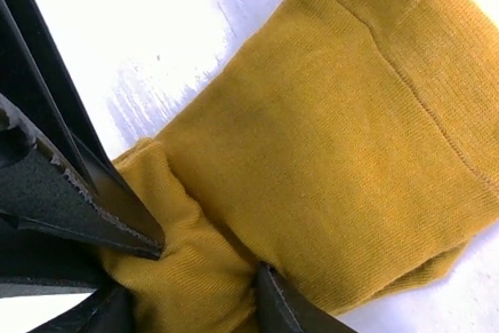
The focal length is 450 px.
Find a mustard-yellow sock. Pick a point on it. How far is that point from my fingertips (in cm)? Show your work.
Where the fingertips would meet: at (201, 284), depth ≈ 14.9 cm
Mustard-yellow sock: at (361, 139), depth ≈ 12.2 cm
Forward = object depth − fingertip depth = 12.2 − 14.9 = -2.7 cm
Right of the fingertips ≈ 4.4 cm
Down from the fingertips ≈ -4.3 cm
Total distance = √(forward² + right² + down²) = √((-2.7)² + 4.4² + (-4.3)²) = 6.7 cm
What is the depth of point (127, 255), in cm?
12.5
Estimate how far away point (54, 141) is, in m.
0.095
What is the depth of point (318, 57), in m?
0.124
